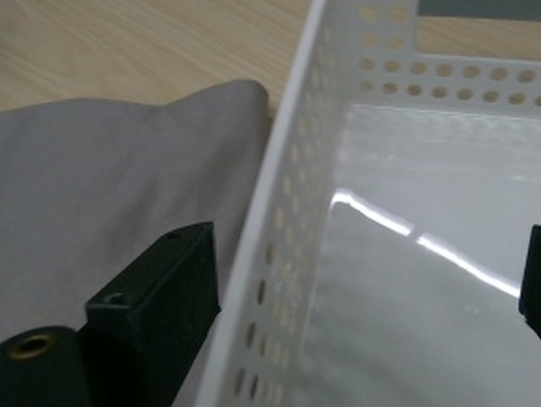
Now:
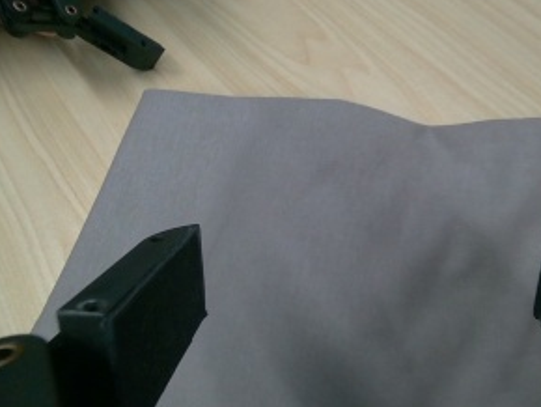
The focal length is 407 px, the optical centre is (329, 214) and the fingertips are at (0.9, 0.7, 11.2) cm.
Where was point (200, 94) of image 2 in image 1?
out of view
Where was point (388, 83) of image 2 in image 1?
[144, 79]
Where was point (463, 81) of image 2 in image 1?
[207, 65]
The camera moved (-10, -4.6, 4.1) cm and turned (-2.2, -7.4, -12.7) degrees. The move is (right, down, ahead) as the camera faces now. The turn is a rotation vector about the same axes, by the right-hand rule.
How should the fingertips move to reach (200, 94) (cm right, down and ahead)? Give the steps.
Same point in image 1: out of view, so can't triangulate
Estimated depth ≈ 22.0 cm
Right of the camera = (x - centre x) · depth / focal length = (200 - 329) · 22.0 / 407 = -7.0 cm
Down from the camera = (y - centre y) · depth / focal length = (94 - 214) · 22.0 / 407 = -6.5 cm
Offset = (right, down, depth) - fingertips = (-7.0, -6.5, 22.0) - (0.9, 0.7, 11.2) = (-7.9, -7.2, 10.8) cm
Would the fingertips close on that exact spot? no
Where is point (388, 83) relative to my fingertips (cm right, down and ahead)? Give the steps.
Same point in image 1: (144, 79)
Lens distortion: small
Corrected for the turn = (144, 79) rotated by (2.2, 7.4, 12.7) degrees = (236, 37)
Disparity in x = 236 - 388 = -152 px
Pixels from centre = 236 - 329 = -93 px
Depth = (focal length · move right - pixels from centre · move ahead) / disparity = (407 · (-10) - (-93) · 4.1) / (-152) = (-4070 - (-381.3)) / (-152) = -3688.7 / (-152) = 24.3 cm
Right of the camera = (x - centre x) · depth / focal length = (388 - 329) · 24.3 / 407 = 3.5 cm
Down from the camera = (y - centre y) · depth / focal length = (83 - 214) · 24.3 / 407 = -7.8 cm
Offset = (right, down, depth) - fingertips = (3.5, -7.8, 24.3) - (0.9, 0.7, 11.2) = (2.6, -8.5, 13.1) cm
Would the fingertips close on that exact spot? no
